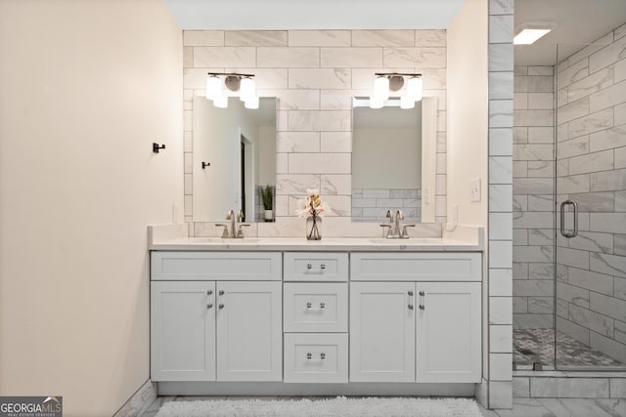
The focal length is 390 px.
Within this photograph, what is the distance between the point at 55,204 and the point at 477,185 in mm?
2056

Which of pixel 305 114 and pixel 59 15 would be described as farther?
pixel 305 114

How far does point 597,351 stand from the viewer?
2463mm

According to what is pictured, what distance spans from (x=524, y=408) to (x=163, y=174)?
2.47m

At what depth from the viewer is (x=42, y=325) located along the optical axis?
135 centimetres

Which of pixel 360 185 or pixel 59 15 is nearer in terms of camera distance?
pixel 59 15

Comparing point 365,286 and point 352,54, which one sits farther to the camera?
point 352,54

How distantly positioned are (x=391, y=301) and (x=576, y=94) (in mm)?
1757

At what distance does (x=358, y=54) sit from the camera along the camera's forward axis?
281 cm

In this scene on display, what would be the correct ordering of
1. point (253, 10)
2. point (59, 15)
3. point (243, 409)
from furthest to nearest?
point (253, 10) → point (243, 409) → point (59, 15)

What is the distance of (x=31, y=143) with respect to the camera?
1295 millimetres

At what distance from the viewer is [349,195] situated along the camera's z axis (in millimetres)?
2834

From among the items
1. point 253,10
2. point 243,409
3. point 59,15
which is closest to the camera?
point 59,15

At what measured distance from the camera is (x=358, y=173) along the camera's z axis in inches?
112

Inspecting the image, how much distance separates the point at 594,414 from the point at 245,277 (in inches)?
77.6

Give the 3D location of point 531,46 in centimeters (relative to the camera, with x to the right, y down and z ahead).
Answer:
(139, -103, 249)

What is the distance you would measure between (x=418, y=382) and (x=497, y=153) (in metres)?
1.34

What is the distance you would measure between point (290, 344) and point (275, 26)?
2.13 meters

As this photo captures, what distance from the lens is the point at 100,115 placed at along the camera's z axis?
5.58 ft

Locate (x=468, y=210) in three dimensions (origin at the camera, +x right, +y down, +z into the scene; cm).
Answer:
(96, 1, 243)

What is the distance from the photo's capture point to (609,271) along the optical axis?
247cm

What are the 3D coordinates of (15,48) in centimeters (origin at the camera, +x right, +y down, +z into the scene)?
(-94, -51, 124)

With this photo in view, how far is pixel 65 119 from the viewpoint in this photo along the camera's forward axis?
146 centimetres
